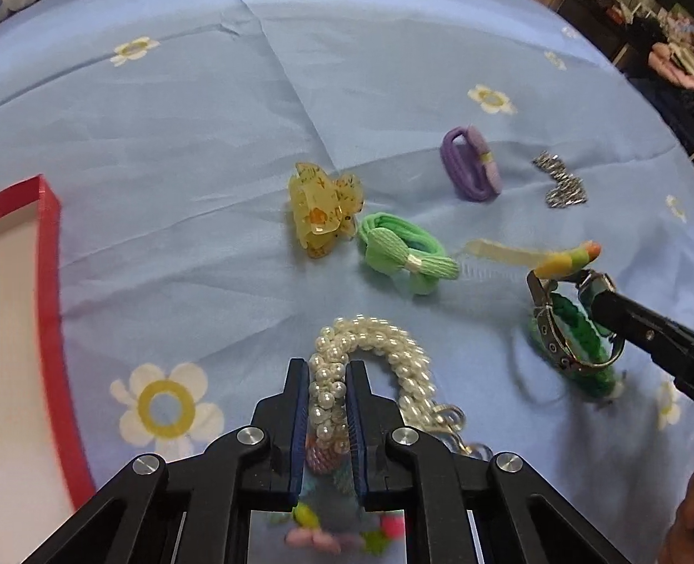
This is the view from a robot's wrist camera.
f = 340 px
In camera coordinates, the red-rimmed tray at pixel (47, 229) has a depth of 12.3 cm.
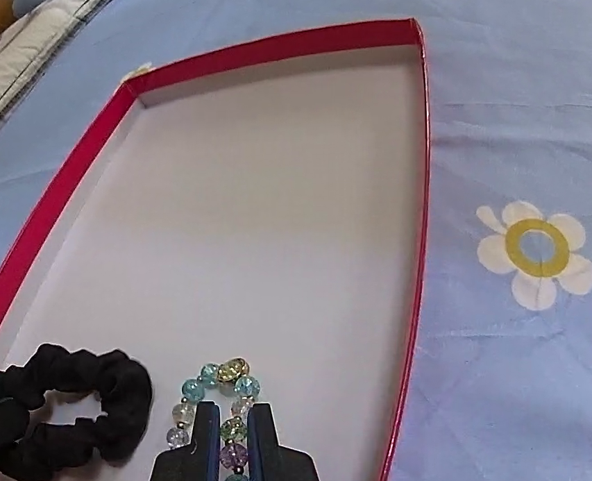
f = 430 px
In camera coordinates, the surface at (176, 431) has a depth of 13.7 cm.
